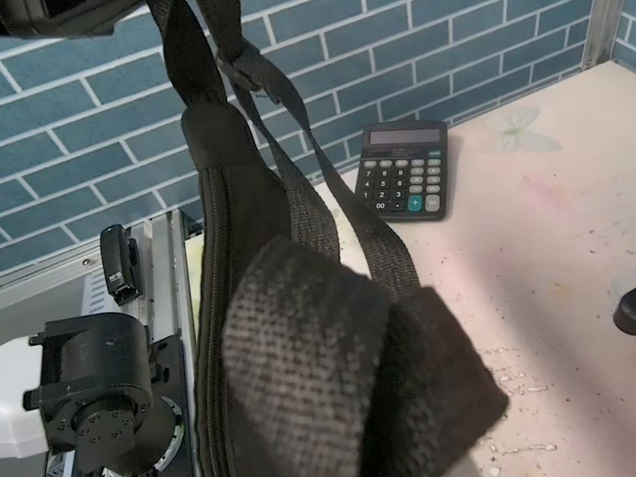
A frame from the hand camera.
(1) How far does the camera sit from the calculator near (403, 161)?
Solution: ~572 mm.
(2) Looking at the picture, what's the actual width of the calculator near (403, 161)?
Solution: ~117 mm.
